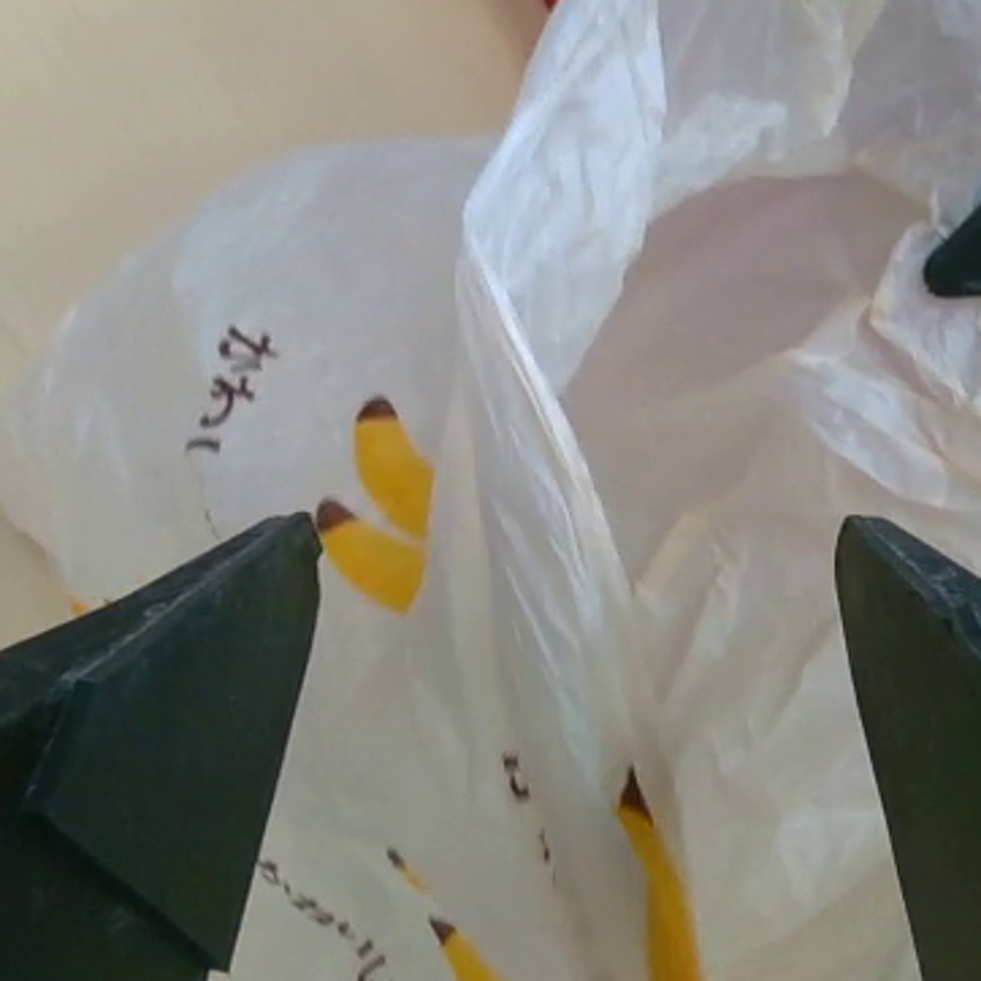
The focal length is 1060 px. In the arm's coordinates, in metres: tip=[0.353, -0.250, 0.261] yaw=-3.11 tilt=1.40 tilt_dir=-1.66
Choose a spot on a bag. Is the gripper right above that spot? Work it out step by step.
Bag: pixel (570, 714)
Where the gripper would land: (564, 541)
Error right in the image ~ 0.007 m
Error up in the image ~ -0.022 m
Image right, in the arm's axes = (cos(yaw), sin(yaw)) = (cos(-3.11), sin(-3.11)) = (-1.000, -0.032)
Image up, in the arm's axes = (-sin(yaw), cos(yaw)) = (0.032, -1.000)
Move = error right * image right + error up * image up = 0.007 * (-1.000, -0.032) + (-0.022) * (0.032, -1.000) = (-0.008, 0.022) m
New position = tip + move = (0.353, -0.250) + (-0.008, 0.022) = (0.345, -0.228) m
Length of the move = sqrt((-0.008)**2 + 0.022**2) = 0.023 m
Lined up (within 0.02 m)? 0.023 >= 0.02, so no
